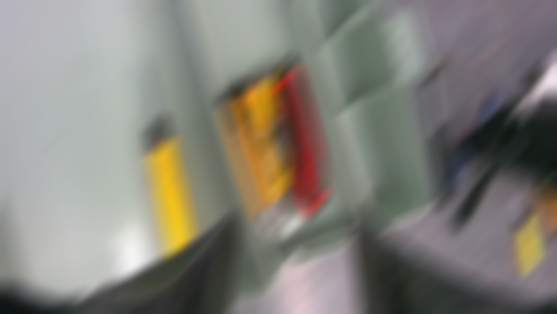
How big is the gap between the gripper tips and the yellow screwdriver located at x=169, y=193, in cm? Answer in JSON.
{"estimate_cm": 14.4}

